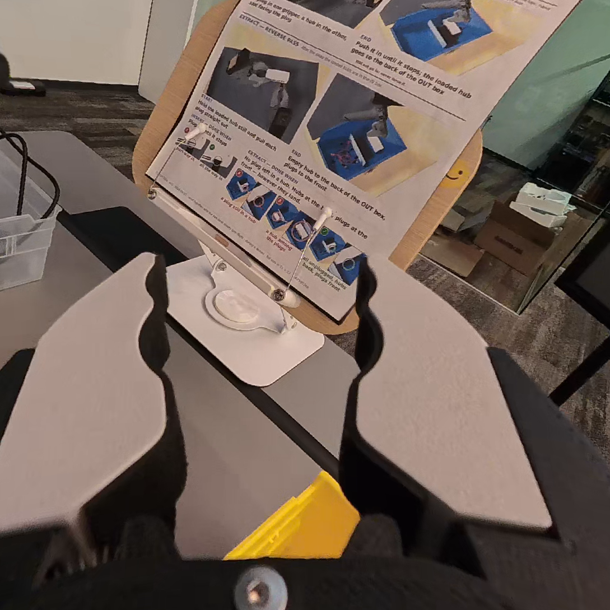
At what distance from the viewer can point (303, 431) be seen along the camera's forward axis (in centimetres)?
49.5

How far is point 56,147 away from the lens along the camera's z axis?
757mm

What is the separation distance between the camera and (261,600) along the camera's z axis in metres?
0.054

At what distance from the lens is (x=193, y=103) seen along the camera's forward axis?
1.560ft

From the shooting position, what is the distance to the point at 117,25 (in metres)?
2.959

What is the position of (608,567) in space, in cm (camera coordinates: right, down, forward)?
(3.7, 3.2, 6.2)

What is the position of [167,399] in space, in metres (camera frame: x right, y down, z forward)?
(-0.025, 0.016, 0.079)

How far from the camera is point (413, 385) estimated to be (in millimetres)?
86

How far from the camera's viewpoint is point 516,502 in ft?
0.223

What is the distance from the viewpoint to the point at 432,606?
53 mm

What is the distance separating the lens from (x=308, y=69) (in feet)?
1.397
